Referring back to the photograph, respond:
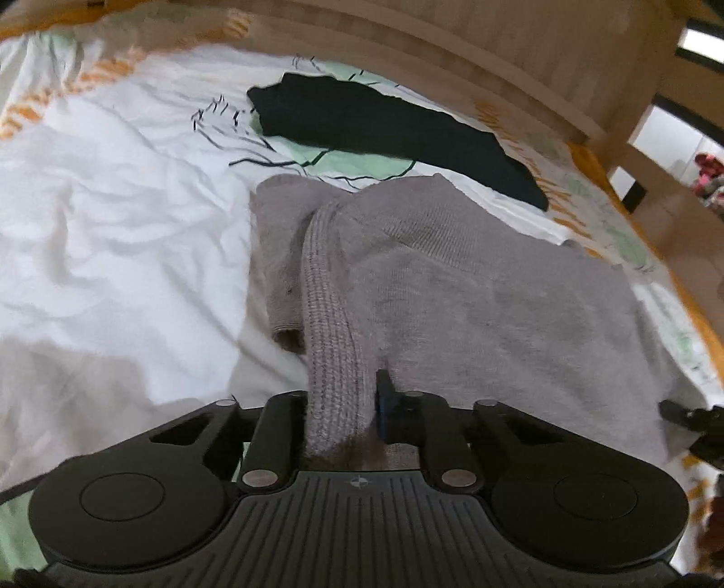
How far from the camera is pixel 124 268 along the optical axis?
5.78 inches

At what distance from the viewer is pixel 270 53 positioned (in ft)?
2.10

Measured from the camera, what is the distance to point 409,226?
0.20 meters

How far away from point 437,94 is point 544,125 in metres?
0.53

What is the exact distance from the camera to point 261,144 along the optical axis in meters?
0.29

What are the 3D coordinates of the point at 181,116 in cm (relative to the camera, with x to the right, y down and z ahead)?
(-18.2, -19.2, 27.4)

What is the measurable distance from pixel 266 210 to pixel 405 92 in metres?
0.62

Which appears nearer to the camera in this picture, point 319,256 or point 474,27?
point 319,256

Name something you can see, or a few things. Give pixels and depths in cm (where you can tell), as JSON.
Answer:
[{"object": "grey knitted sweater", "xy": [475, 280]}, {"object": "wooden bed frame post", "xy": [633, 149]}, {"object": "black garment", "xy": [384, 131], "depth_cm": 39.9}, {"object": "wooden headboard", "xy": [452, 49], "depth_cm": 84.8}, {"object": "bedsheet", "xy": [113, 235], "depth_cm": 15.8}]

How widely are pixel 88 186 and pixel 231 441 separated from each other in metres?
0.22

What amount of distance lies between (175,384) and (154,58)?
2.061ft

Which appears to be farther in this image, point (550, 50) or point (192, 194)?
point (550, 50)

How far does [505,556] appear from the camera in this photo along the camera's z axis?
0.128 feet

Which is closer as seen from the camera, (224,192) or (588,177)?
(224,192)

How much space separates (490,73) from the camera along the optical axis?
907 millimetres

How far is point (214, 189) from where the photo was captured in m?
0.22

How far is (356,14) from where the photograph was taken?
0.78 meters

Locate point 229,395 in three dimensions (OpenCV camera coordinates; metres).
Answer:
(-0.053, 0.038, 0.128)
